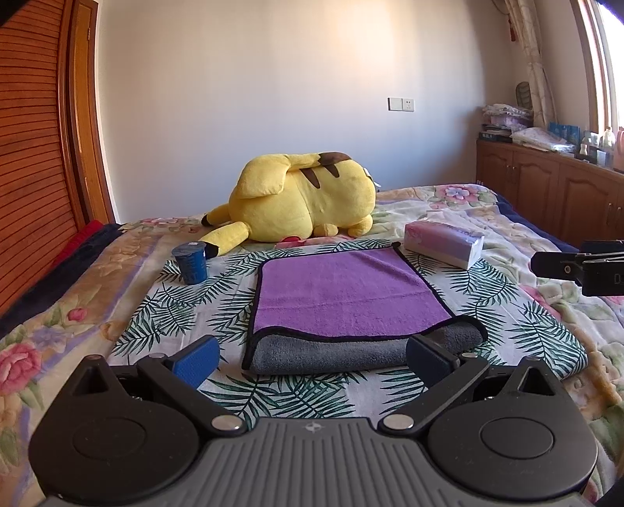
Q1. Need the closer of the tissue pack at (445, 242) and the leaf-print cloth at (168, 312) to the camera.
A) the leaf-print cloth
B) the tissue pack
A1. A)

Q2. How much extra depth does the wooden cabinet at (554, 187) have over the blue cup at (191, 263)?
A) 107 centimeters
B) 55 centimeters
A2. B)

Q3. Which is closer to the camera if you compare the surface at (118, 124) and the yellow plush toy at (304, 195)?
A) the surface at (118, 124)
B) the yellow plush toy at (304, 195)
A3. B)

